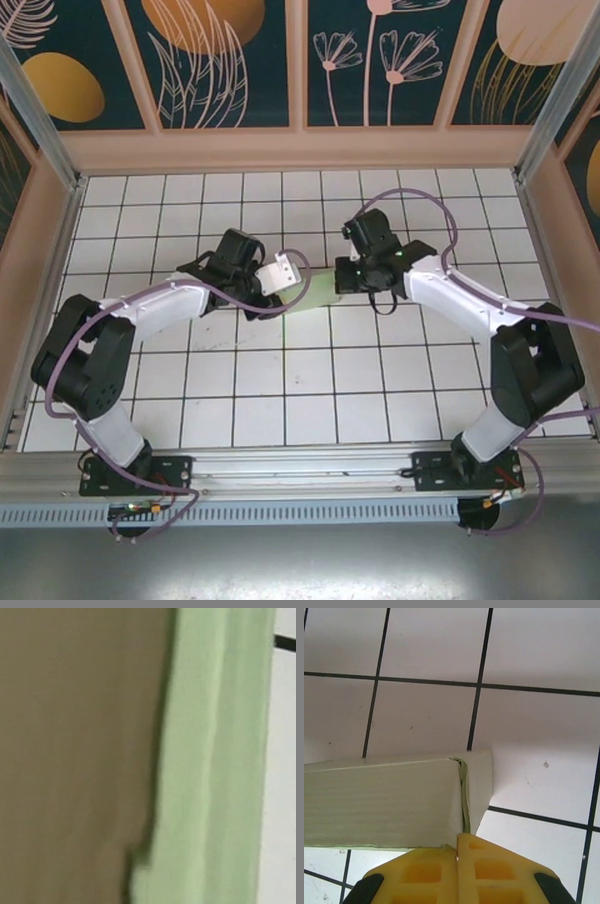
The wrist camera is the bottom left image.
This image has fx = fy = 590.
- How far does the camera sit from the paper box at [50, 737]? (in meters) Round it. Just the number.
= 0.06
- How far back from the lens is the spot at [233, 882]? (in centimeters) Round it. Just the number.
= 7
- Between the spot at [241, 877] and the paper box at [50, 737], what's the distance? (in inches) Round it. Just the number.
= 1
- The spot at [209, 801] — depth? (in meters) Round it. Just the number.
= 0.06
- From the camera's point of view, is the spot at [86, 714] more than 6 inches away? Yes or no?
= no
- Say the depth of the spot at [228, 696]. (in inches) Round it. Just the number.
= 3
